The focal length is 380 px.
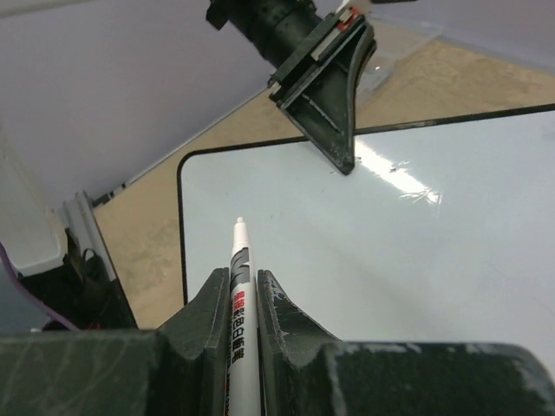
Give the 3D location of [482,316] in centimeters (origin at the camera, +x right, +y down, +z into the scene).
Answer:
(15.6, 8.3, 29.7)

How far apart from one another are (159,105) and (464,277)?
63.0cm

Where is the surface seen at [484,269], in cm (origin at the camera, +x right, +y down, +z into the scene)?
(15.9, 4.7, 30.0)

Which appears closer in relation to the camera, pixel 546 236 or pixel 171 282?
pixel 546 236

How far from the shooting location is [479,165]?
0.307m

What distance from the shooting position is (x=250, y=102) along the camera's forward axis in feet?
2.515

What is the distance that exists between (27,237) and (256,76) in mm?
578

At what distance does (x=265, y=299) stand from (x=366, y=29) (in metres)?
0.280

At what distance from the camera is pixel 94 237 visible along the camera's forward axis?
65.4 centimetres

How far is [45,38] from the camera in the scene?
1.862ft

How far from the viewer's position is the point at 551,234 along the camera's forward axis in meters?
0.287

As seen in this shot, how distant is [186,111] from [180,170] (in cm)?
41.4

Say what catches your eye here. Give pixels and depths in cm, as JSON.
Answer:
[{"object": "pen", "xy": [241, 286], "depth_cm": 11.5}, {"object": "blank board", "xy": [440, 260], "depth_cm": 31.1}]

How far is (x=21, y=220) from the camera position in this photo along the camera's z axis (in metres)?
0.385

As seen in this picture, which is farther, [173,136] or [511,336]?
[173,136]

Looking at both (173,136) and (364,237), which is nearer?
(364,237)

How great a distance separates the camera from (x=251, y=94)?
83.9 centimetres

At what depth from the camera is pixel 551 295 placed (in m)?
0.283
